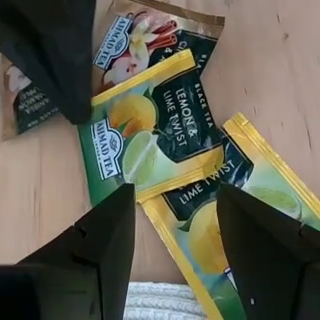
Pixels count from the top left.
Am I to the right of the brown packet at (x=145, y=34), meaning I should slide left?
yes
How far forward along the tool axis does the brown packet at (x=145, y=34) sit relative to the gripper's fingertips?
~9.5 cm
